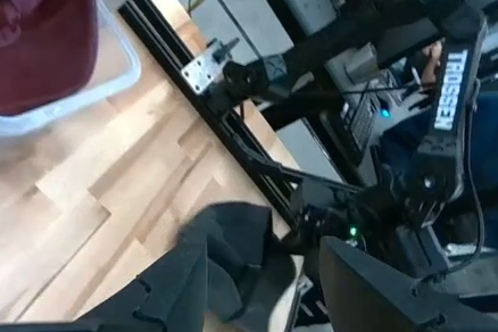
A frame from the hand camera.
The approach depth from the fingertips to the hat is about 27.4 centimetres.
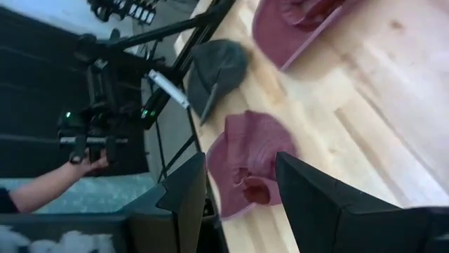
The approach depth from the fingertips to the carried hat seen at [290, 21] is about 34.9 centimetres.
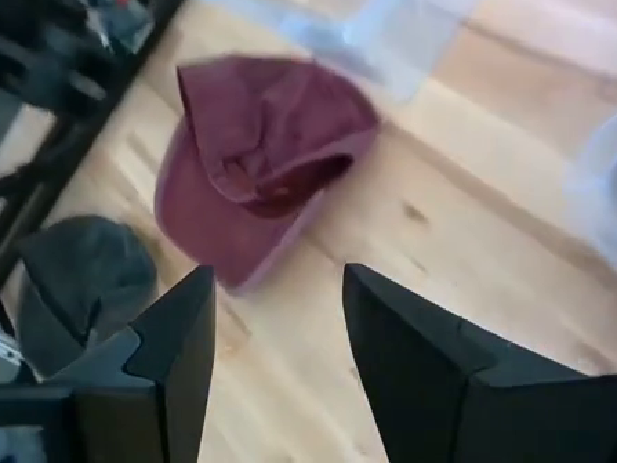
The approach depth from the fingertips to the hat seen at [279, 125] is about 31.2 centimetres.
